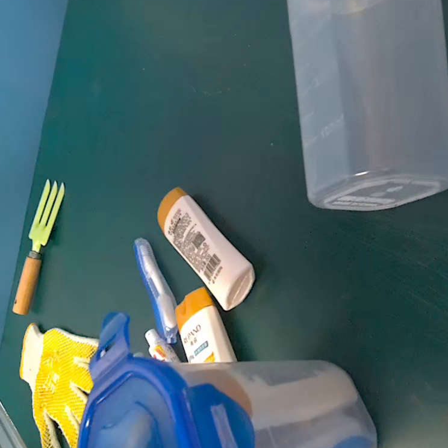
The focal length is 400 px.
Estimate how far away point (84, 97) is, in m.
0.58
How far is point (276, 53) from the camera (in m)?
0.33
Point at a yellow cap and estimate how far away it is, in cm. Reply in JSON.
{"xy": [176, 192], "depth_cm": 36.8}
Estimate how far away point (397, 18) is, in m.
0.19
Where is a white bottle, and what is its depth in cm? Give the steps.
Position in the image: (192, 233)
Endpoints: (187, 261), (222, 233)
Apparent span = sqrt((222 - 187)**2 + (261 - 233)**2) = 45 px
Real span ~ 3.6 cm
Distance = focal length * real span / apparent span = 400 * 3.6 / 45 = 32.0 cm
